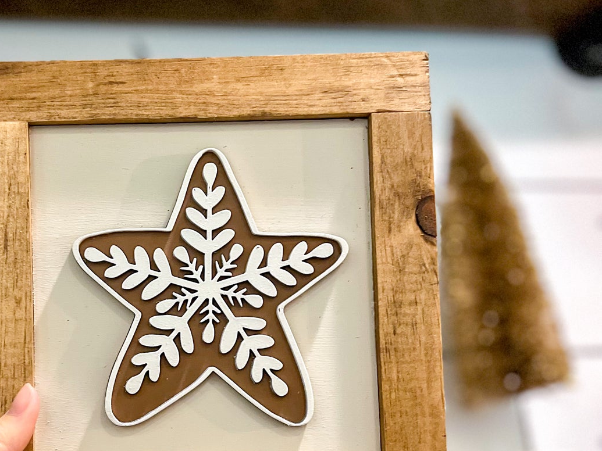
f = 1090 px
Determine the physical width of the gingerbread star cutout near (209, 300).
Around 11.0 cm, I'd say.
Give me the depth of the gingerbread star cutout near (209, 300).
That's 47.6 cm.
